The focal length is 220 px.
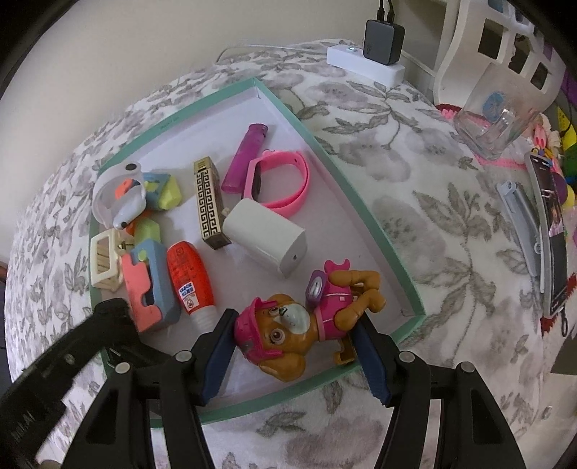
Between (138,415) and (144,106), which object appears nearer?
(138,415)

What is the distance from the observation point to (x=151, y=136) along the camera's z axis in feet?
0.67

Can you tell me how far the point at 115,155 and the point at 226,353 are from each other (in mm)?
277

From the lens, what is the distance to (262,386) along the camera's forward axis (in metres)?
0.13

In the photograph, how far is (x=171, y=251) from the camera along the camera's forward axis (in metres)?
0.14

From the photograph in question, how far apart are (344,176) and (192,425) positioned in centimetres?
15.1

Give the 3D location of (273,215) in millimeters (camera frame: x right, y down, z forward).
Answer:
(-10, -21, 120)

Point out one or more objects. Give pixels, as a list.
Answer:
- glass (498, 119)

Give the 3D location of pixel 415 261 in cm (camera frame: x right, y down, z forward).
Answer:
(9.1, 0.5, 14.7)

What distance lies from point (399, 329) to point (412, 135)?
0.19 metres

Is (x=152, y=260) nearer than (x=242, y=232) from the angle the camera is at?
No

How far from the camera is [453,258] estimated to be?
0.469ft

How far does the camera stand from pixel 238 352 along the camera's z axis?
0.14 meters

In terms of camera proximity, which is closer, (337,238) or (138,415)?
(138,415)

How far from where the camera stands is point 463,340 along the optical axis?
123 mm

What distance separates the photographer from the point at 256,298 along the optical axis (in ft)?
0.34

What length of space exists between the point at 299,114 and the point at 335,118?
0.04 metres

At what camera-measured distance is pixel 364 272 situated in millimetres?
114
